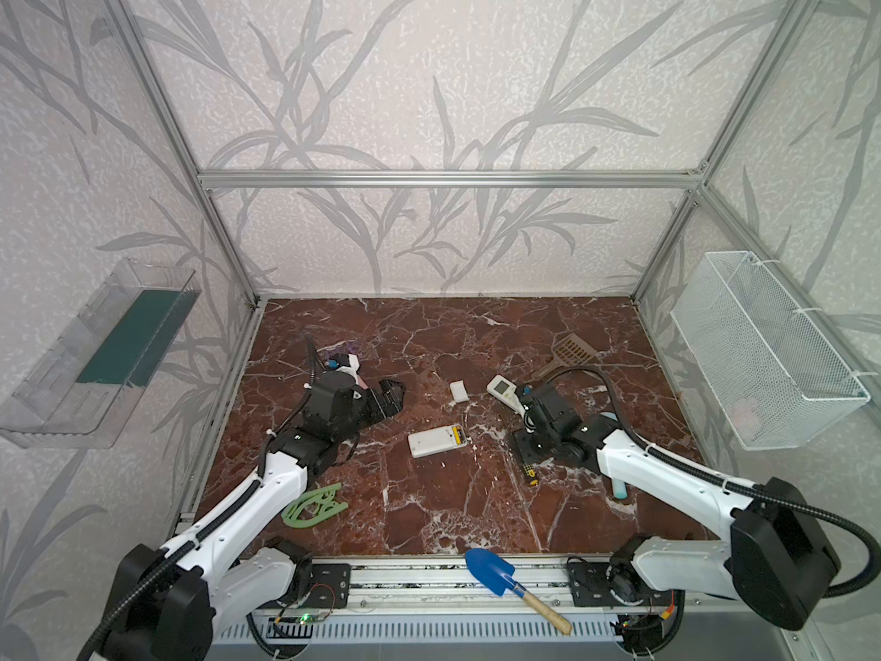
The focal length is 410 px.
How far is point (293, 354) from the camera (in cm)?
111.8
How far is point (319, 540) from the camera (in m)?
0.814
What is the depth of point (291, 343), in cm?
113.8
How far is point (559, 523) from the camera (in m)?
0.834
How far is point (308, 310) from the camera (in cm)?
121.5
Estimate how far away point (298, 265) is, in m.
1.203
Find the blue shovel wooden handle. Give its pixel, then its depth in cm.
(496, 572), 76.8 cm
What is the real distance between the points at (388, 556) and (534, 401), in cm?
42.8
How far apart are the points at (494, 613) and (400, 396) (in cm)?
42.6
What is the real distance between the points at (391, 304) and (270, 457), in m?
0.726
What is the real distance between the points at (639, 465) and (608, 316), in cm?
75.0
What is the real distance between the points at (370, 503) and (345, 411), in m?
0.313
